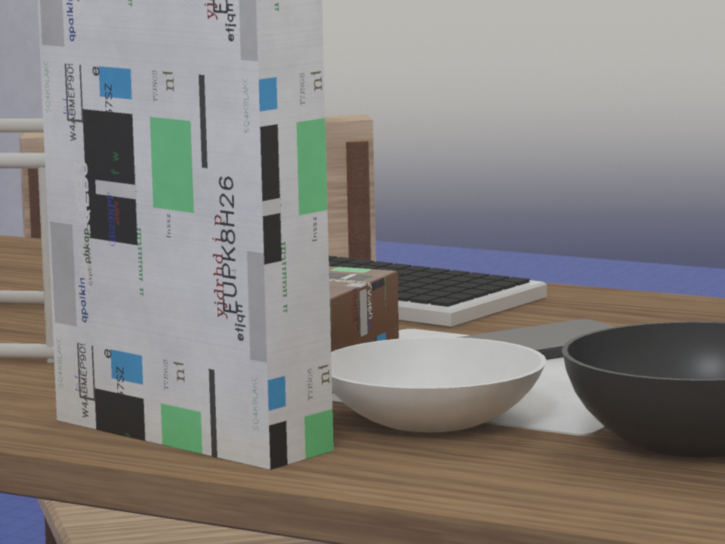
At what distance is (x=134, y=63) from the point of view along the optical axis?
1481 millimetres

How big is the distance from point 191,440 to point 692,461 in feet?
0.987

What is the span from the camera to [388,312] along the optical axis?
170.7 cm

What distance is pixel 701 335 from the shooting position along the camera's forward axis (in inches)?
61.49

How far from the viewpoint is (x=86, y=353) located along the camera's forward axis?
1553 mm

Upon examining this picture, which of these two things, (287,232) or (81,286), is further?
(81,286)

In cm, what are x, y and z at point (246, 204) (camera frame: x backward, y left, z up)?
(-143.3, 6.7, 3.9)

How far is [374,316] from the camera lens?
1.686 metres

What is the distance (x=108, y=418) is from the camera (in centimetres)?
154.8

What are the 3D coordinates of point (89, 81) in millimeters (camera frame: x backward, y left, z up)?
(-1511, 167, 116)

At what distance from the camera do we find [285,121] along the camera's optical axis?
143.1 centimetres

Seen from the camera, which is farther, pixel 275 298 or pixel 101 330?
pixel 101 330

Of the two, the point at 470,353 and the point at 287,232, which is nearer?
the point at 287,232

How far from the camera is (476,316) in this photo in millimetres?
1859

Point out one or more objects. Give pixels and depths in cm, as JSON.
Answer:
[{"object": "bowl", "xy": [433, 371], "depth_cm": 161.3}]

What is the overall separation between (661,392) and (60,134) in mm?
410

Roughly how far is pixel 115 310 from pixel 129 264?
34mm

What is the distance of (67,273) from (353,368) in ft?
0.636
